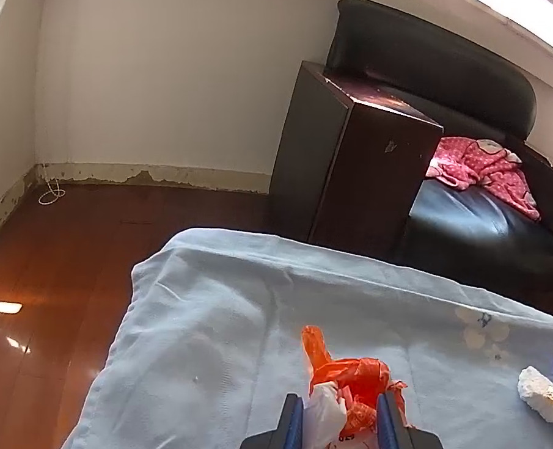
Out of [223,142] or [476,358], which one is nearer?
[476,358]

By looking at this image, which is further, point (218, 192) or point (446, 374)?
point (218, 192)

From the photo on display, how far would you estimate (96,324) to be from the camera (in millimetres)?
781

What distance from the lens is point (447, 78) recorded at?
108.6cm

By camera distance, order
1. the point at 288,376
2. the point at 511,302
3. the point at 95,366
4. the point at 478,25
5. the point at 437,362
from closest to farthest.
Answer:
the point at 288,376, the point at 437,362, the point at 511,302, the point at 95,366, the point at 478,25

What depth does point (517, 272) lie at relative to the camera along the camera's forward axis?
782 millimetres

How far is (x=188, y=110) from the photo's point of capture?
4.179 ft

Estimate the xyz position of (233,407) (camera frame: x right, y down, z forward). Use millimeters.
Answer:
(-22, 83, 159)

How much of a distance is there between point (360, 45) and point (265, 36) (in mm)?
314

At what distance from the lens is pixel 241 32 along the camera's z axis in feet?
3.712

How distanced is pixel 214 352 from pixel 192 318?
2.2 centimetres

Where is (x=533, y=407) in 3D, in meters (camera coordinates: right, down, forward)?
(0.161, 0.110, 0.175)

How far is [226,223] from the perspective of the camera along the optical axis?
4.109ft

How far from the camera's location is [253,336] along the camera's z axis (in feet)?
0.645

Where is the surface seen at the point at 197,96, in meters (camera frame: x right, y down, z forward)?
(-0.282, -0.454, 1.249)

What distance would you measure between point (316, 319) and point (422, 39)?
1145 mm

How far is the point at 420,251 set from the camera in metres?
0.737

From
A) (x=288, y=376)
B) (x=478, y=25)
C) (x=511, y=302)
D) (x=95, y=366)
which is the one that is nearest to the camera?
(x=288, y=376)

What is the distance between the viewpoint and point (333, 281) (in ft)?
0.763

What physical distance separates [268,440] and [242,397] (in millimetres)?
86

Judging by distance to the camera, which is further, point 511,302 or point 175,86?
point 175,86

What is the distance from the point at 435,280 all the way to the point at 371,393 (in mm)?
159

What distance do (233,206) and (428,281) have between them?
1133mm
